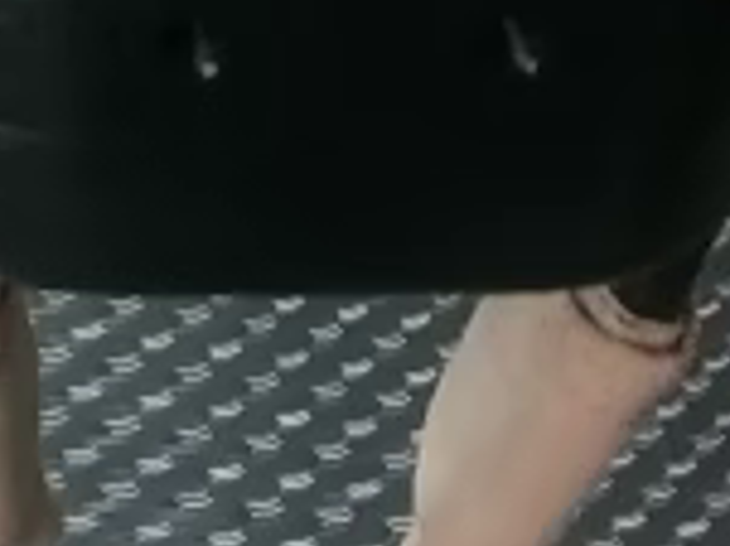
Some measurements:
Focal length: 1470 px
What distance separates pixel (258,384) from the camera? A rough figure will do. Somewhere near 41cm.
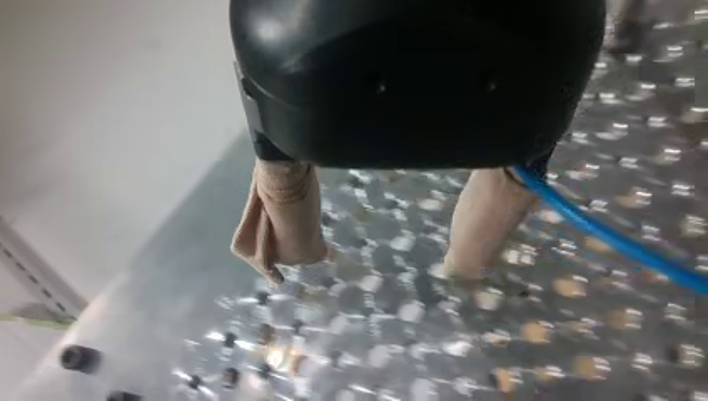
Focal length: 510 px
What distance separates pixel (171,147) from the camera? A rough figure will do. Somewhere near 110cm.
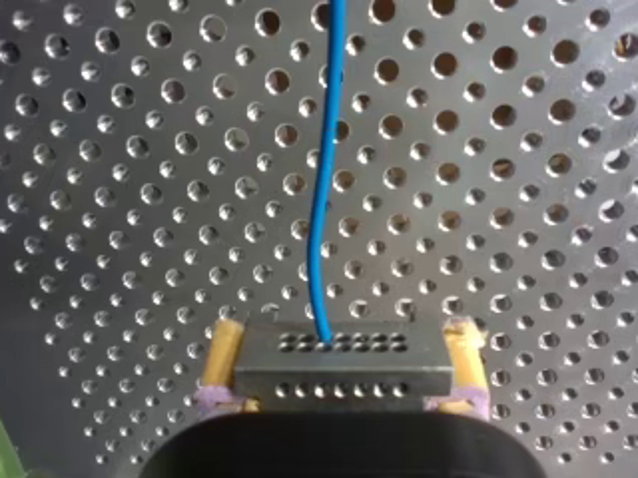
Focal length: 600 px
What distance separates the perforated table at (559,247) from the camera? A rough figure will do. Somewhere near 24cm.
